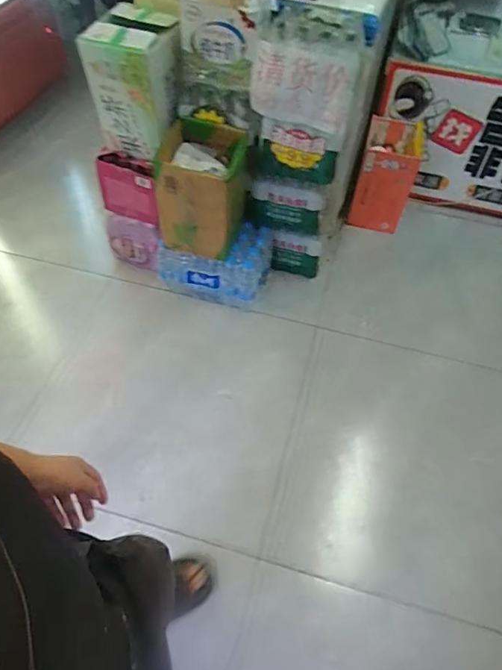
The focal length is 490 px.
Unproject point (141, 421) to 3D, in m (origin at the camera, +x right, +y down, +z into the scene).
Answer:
(-0.340, 0.268, 1.545)

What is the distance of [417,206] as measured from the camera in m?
2.25

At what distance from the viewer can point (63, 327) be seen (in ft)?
5.87

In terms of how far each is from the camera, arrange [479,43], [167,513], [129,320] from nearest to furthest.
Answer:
[167,513] → [129,320] → [479,43]

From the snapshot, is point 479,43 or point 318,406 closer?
point 318,406

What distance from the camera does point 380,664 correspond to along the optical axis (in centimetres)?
117.8

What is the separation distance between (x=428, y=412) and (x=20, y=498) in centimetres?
151.7

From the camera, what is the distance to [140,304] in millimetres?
1771

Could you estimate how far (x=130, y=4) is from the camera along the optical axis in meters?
1.43

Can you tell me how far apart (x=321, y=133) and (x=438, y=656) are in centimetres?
140.9

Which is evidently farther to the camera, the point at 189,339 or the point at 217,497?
the point at 189,339

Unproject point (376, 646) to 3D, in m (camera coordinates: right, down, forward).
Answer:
(0.298, 0.738, 1.199)

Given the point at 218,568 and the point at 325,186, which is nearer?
the point at 218,568

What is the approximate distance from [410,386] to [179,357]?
0.80m

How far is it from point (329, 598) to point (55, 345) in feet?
3.94

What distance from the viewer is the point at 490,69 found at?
2187 mm

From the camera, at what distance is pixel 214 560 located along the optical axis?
1295mm

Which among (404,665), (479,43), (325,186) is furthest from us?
(479,43)

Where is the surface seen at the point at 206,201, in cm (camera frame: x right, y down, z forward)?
(-13.0, -39.6, 143.5)

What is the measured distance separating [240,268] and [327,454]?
654mm

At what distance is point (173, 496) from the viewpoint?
1.39 metres

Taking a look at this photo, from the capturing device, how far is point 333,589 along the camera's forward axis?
1.26m

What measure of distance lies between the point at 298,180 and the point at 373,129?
756 mm
